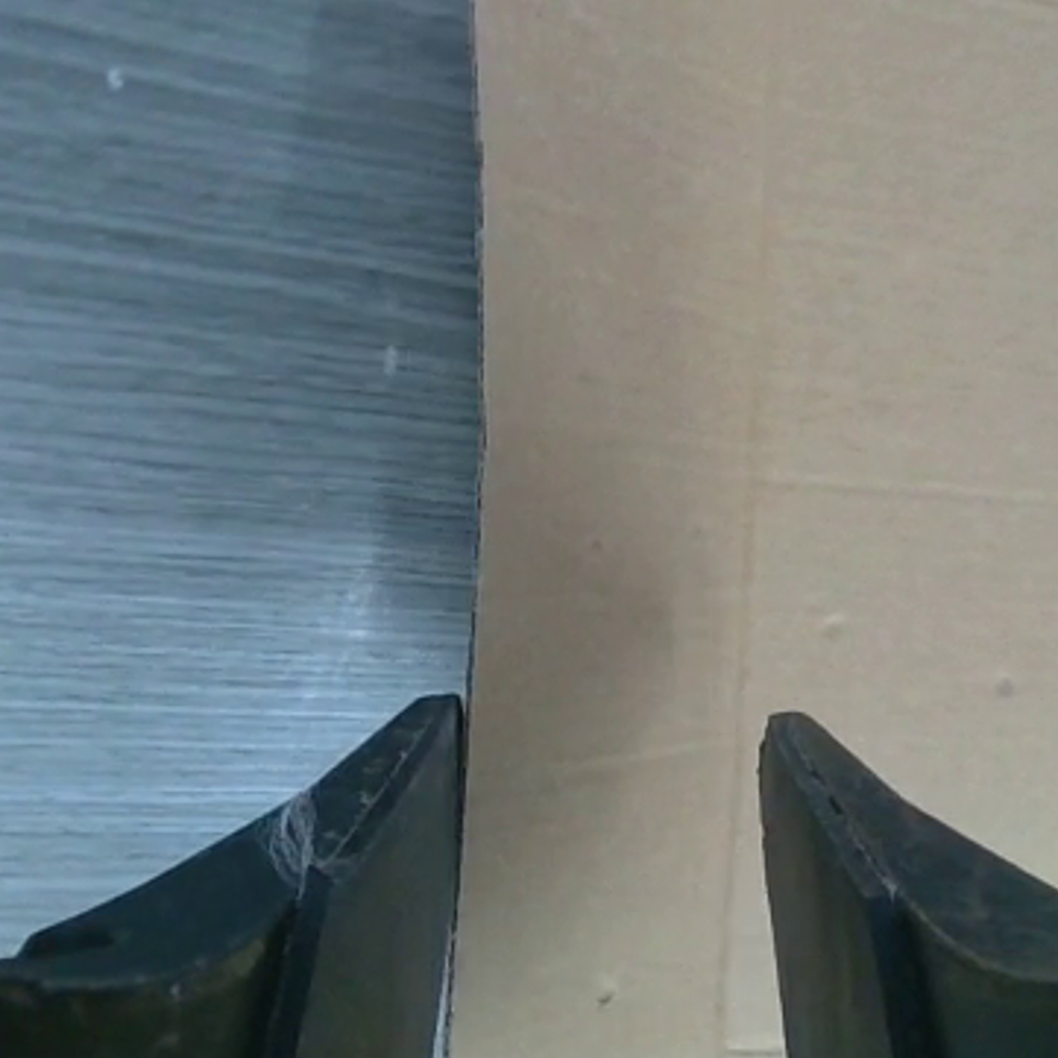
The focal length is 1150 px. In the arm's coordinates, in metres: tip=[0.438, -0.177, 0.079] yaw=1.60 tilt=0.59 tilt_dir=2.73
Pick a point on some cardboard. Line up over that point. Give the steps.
Cardboard: at (1018, 317)
Where the gripper would land: (559, 641)
Error right in the picture ~ 0.079 m
Error up in the picture ~ 0.045 m
Picture right, in the arm's axes = (cos(yaw), sin(yaw)) = (cos(1.60), sin(1.60)) = (-0.029, 1.000)
Picture up, in the arm's axes = (-sin(yaw), cos(yaw)) = (-1.000, -0.029)
Move = error right * picture right + error up * picture up = 0.079 * (-0.029, 1.000) + 0.045 * (-1.000, -0.029) = (-0.047, 0.078) m
New position = tip + move = (0.438, -0.177) + (-0.047, 0.078) = (0.391, -0.099) m
Length of the move = sqrt((-0.047)**2 + 0.078**2) = 0.091 m
Lined up already (within 0.02 m)? 0.091 >= 0.02, so no
